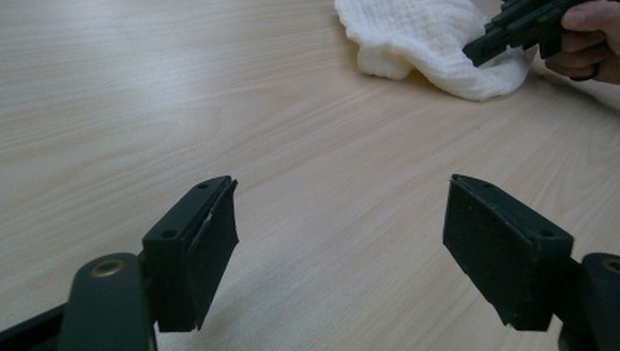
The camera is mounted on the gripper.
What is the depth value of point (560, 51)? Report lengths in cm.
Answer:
about 30.6 cm
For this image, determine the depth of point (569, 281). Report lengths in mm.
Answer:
about 66 mm
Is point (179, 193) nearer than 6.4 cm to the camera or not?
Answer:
no
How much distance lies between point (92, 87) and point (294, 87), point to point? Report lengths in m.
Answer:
about 0.127 m
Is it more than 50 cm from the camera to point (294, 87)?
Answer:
no
